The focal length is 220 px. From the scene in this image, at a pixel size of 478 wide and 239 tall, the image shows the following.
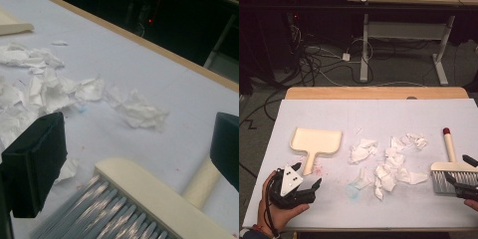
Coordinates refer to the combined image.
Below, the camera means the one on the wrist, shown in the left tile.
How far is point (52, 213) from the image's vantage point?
0.166m

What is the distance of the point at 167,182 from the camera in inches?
8.45

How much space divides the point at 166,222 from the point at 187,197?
2.23 inches

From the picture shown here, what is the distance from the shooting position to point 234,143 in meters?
0.083

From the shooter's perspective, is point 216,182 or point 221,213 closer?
point 221,213

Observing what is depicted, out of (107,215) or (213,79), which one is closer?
(107,215)

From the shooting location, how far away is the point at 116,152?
230 millimetres

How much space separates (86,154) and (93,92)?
11.2 centimetres

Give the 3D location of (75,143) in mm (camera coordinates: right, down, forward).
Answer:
(-46, 25, 225)

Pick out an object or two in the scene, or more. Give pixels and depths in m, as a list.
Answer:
- brush [144,199]: 0.165 m

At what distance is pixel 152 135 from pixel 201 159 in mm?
63

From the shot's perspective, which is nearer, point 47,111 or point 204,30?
point 47,111

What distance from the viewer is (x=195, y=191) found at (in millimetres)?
210

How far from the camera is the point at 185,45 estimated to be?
1.714m

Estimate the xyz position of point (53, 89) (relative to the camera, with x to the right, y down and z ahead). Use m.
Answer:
(-0.082, -0.037, 0.268)

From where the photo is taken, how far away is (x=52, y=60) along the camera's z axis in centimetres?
34.2

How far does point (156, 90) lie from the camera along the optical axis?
348 millimetres

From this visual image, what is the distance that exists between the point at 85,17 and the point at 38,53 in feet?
0.872
